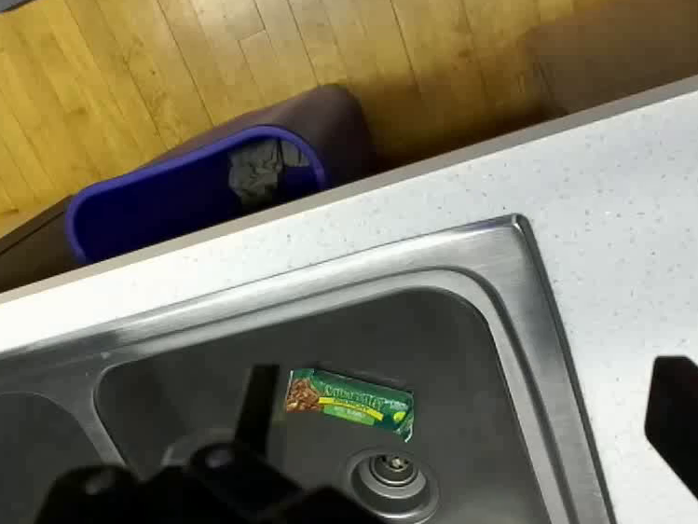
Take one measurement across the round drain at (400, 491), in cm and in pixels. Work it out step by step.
Physical size ~ 10.8 cm
Edge pixels: (355, 456), (431, 515)
Size in the image = sqrt((431 - 355)**2 + (515 - 456)**2) = 96 px
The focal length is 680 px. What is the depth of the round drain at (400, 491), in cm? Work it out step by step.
Depth = focal length * physical size / size in the image = 680 * 10.8 / 96 = 76.5 cm
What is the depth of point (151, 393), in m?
0.690
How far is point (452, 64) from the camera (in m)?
1.226
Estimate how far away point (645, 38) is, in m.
0.827
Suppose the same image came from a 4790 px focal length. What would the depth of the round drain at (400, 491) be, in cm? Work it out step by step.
Depth = focal length * physical size / size in the image = 4790 * 10.8 / 96 = 538.9 cm
